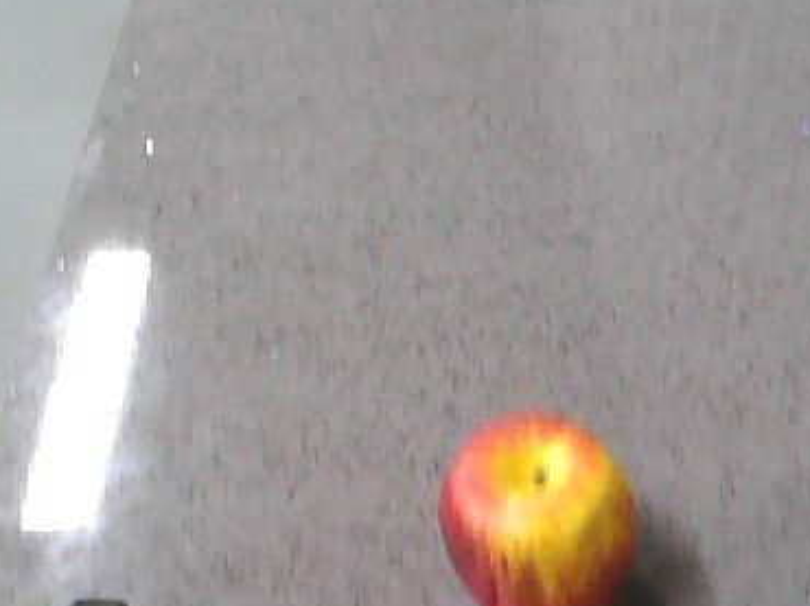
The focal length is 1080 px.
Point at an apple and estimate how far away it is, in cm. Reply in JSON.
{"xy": [539, 517], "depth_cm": 37.0}
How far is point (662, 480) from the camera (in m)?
0.465
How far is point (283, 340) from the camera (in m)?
0.537
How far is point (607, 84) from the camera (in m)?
0.689
